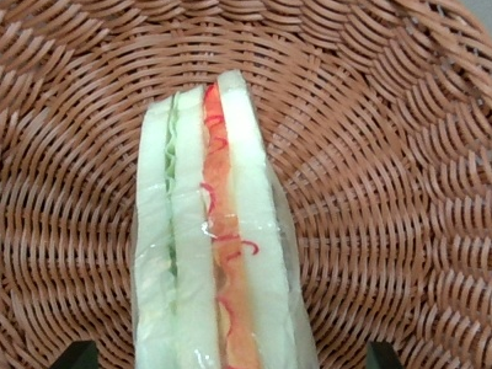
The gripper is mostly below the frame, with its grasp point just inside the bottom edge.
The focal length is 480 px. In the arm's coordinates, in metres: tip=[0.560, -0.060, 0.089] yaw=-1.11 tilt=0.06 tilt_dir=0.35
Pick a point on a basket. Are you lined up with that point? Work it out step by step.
Basket: at (15, 91)
Going straight down, the gripper lands at: (236, 352)
Error right in the picture ≈ -0.104 m
Error up in the picture ≈ 0.097 m
Picture right, in the arm's axes = (cos(yaw), sin(yaw)) = (cos(-1.11), sin(-1.11)) = (0.445, -0.896)
Picture up, in the arm's axes = (-sin(yaw), cos(yaw)) = (0.896, 0.445)
Move = error right * picture right + error up * picture up = -0.104 * (0.445, -0.896) + 0.097 * (0.896, 0.445) = (0.041, 0.136) m
Target = tip + move = (0.560, -0.060) + (0.041, 0.136) = (0.601, 0.076) m
Distance to move = sqrt(0.041^2 + 0.136^2) = 0.142 m
Lined up (within 0.02 m)? 0.142 >= 0.02, so no
